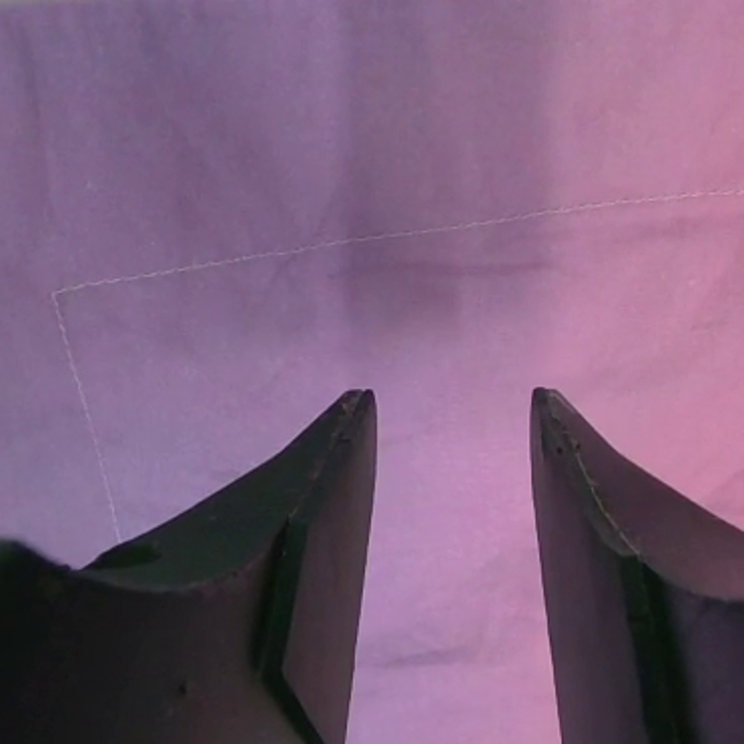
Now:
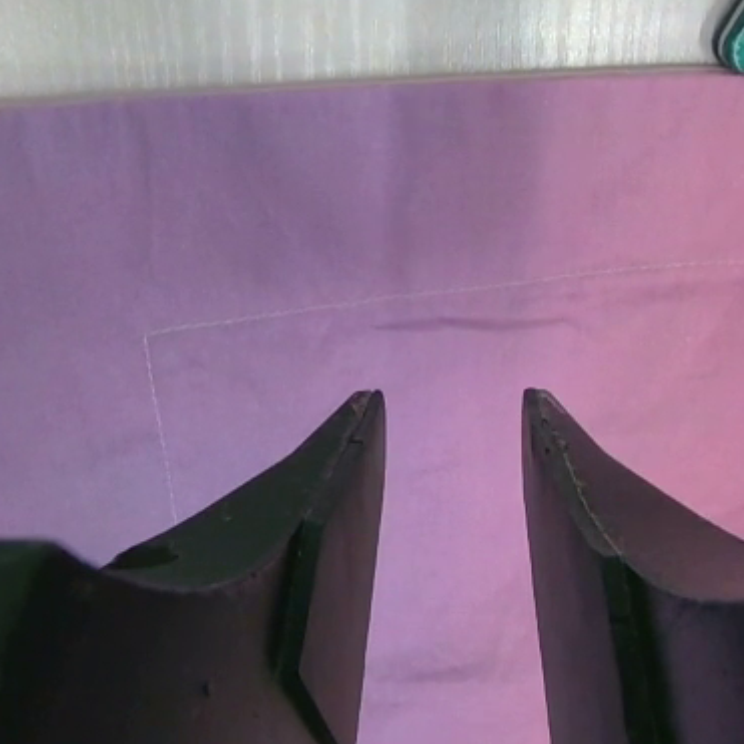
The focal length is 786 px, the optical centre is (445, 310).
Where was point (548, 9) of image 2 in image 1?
out of view
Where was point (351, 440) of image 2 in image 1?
on the gripper
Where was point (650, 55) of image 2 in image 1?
out of view
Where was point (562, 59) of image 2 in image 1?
out of view
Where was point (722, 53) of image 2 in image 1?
out of view
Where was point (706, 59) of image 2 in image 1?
out of view
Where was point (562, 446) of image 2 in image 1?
on the gripper
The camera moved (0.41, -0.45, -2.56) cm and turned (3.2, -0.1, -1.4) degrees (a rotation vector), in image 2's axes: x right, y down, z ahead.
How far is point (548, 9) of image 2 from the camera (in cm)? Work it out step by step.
Same point in image 1: out of view, so can't triangulate
Depth by eye ≈ 15.9 cm
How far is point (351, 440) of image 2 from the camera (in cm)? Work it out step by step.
Same point in image 1: it moves with the camera, so can't triangulate
Depth by eye ≈ 11.7 cm
